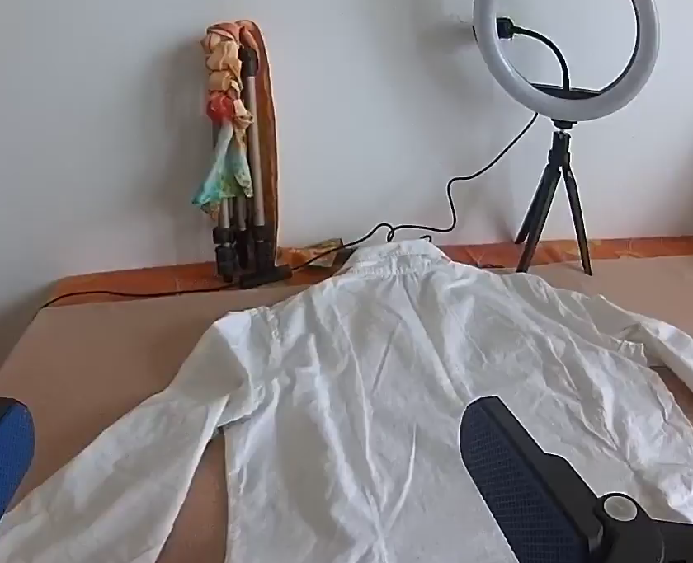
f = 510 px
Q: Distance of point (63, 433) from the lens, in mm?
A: 408 millimetres
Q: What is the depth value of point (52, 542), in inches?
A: 11.6 inches
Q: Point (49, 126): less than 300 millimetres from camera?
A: nope
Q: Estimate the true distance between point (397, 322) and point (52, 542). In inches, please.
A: 15.9 inches
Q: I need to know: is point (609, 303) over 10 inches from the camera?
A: yep
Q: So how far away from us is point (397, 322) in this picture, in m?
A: 0.557 metres
